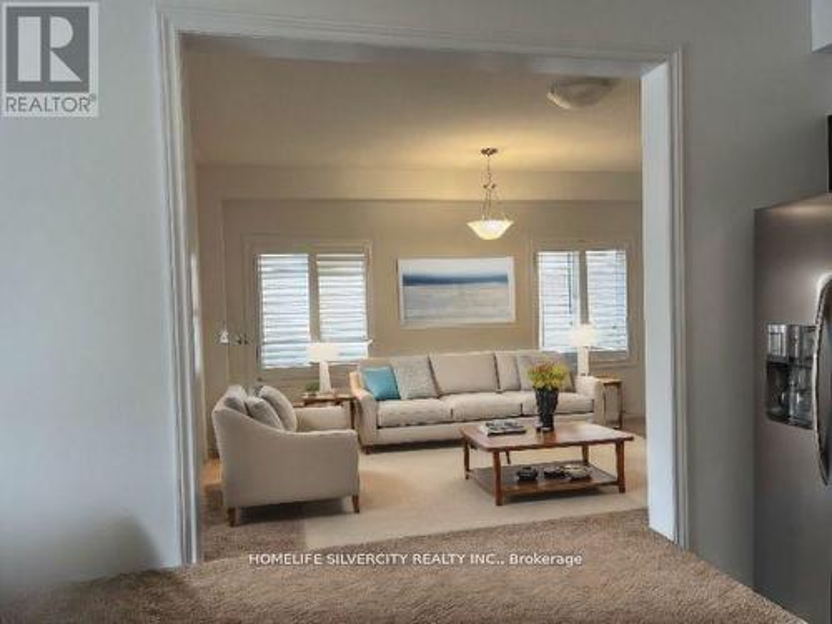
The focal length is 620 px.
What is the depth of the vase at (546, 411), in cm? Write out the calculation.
Edges: (546, 387), (546, 431)
Actual span ≈ 35.7 cm
Span in the image = 431 − 387 = 44 px
Distance from the camera = focal length × actual span ÷ span in the image = 620 × 35.7 ÷ 44 = 503.0 cm
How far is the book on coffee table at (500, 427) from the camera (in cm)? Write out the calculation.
Edges: (480, 428), (525, 425)
Actual span ≈ 35.8 cm
Span in the image = √((525 − 480)² + (428 − 425)²) = 45 px
Distance from the camera = focal length × actual span ÷ span in the image = 620 × 35.8 ÷ 45 = 493.2 cm
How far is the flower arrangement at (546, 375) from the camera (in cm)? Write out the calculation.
Edges: (529, 375), (569, 375)
Actual span ≈ 32.9 cm
Span in the image = 569 − 529 = 40 px
Distance from the camera = focal length × actual span ÷ span in the image = 620 × 32.9 ÷ 40 = 509.9 cm
